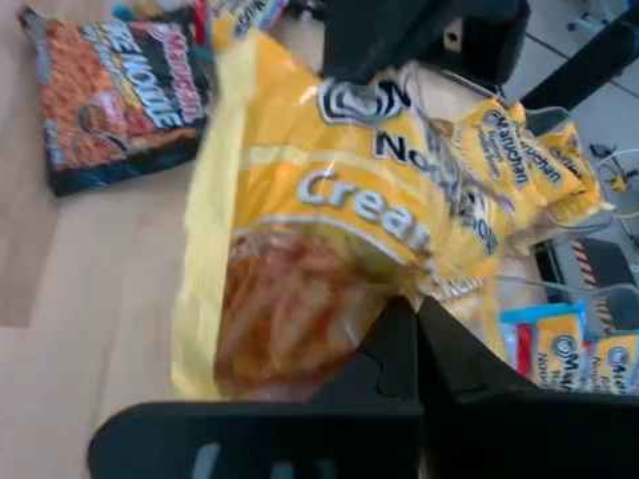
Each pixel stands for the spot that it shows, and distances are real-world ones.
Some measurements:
Straight-line distance, point (389, 296) to point (246, 84): seven centimetres.
Between point (598, 59) and point (131, 57), the more distant from the lens is point (598, 59).
The z-distance from the camera to point (393, 184) is ten centimetres.
Depth comparison of point (482, 383) and point (246, 84): the farther is point (246, 84).
Relative to the camera, point (562, 244) sits at a depth of fifty-one centimetres.
In this image, the depth of point (389, 296) is roughly ten centimetres.
The segment joining point (393, 184) and point (131, 57) has a length of thirty centimetres.
